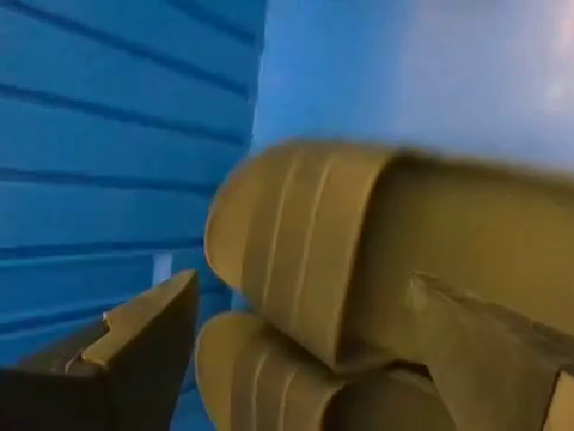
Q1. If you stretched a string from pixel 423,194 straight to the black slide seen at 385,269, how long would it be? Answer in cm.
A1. 3.4cm.

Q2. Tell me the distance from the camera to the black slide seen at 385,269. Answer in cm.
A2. 16.1cm.

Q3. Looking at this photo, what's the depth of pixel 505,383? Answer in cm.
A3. 7.0cm.

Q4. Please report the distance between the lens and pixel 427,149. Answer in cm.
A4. 20.1cm.

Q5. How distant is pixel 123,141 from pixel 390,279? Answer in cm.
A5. 13.5cm.

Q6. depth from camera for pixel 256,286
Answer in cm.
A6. 18.4cm.

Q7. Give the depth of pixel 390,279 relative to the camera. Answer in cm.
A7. 16.1cm.

